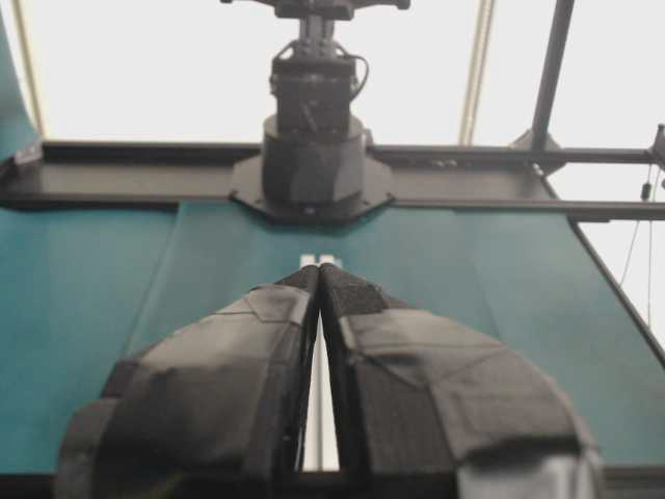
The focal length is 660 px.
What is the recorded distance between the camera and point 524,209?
2.227ft

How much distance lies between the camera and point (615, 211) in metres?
0.688

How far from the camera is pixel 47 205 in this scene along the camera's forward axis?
0.657 meters

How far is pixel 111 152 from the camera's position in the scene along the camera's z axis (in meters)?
0.786
